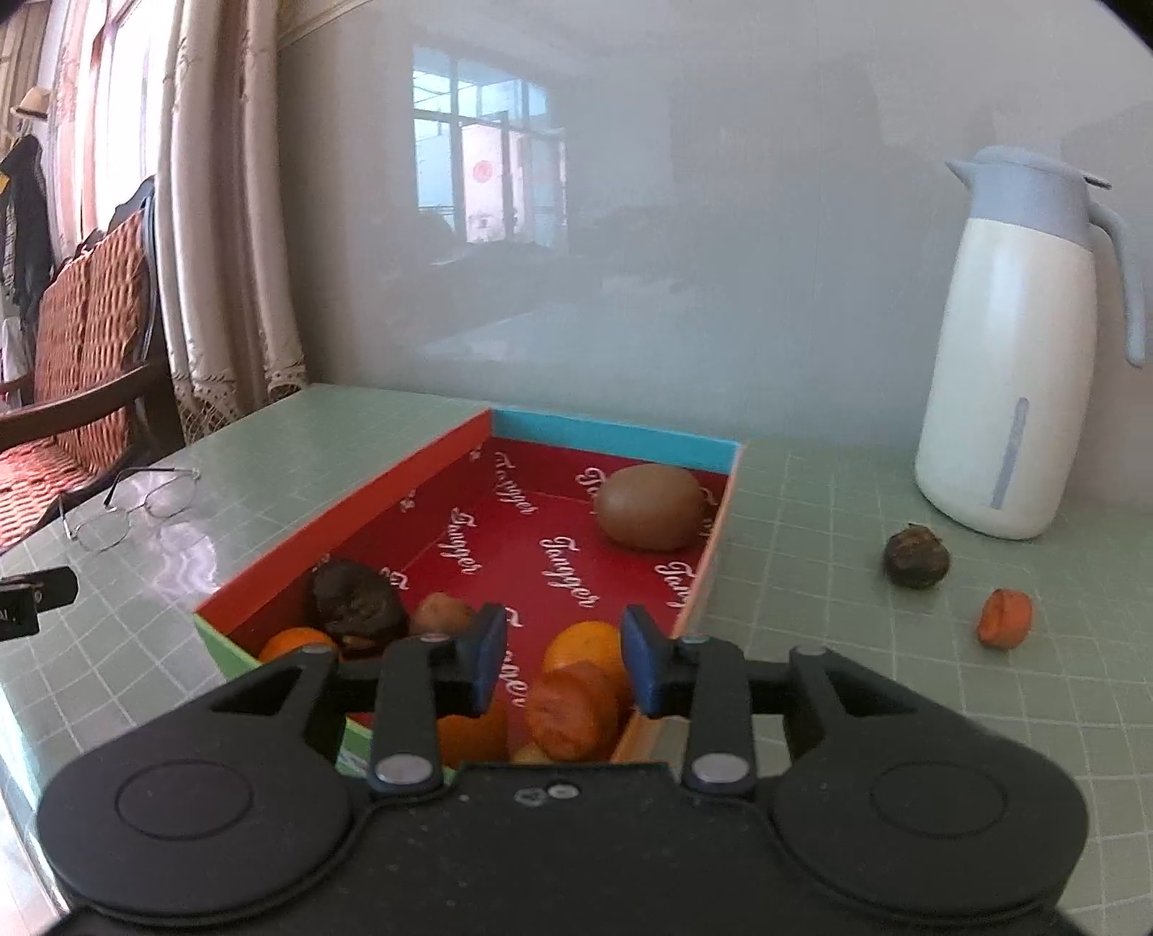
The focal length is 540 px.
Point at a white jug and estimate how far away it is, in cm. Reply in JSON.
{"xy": [1009, 375], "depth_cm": 24.8}
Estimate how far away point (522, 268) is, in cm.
51.3
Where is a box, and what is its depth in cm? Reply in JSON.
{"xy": [346, 519], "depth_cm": 25.0}
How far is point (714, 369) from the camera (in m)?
0.471
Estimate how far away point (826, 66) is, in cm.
30.2
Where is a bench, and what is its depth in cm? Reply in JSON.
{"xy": [829, 577], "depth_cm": 27.5}
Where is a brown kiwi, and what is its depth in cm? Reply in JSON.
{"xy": [649, 506], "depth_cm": 28.5}
